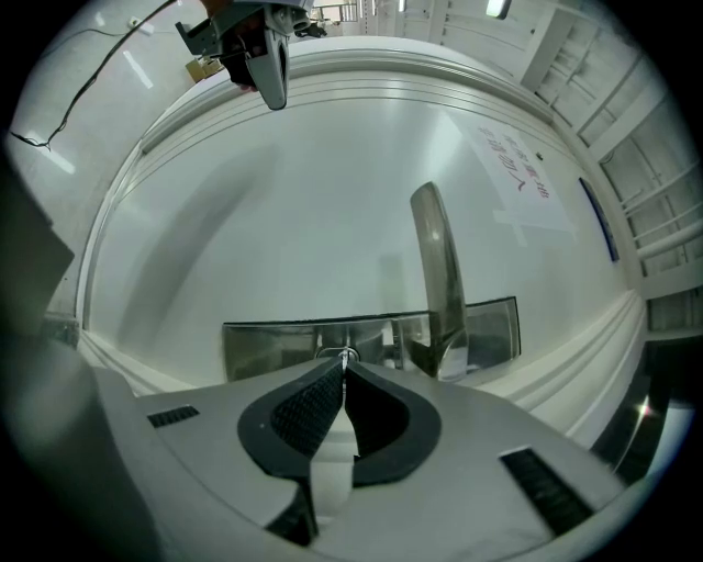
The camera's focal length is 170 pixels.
Can you tell how far the metal lock plate @ (276, 346) is from the camera?
[a] 6 inches
[b] 8 inches
a
Does the surface at (242, 139) appear closer to the camera than the lever handle @ (436, 265) in this picture?
[a] No
[b] Yes
a
How far off is the lever handle @ (436, 265) from the metal lock plate @ (276, 346)?
[a] 9 inches
[b] 17 inches
[c] 6 inches
[d] 12 inches
c
the depth at the surface at (215, 155)?
[a] 4 inches
[b] 9 inches
[c] 18 inches
b
What is the distance between the camera and the surface at (399, 148)?
[a] 5 inches
[b] 14 inches
[c] 8 inches
c
From the camera, how far is the surface at (221, 276)?
[a] 7 inches
[b] 1 inch
[c] 3 inches
a
Could you estimate how far the surface at (448, 205) is from the camera?
[a] 5 inches
[b] 7 inches
[c] 10 inches
b
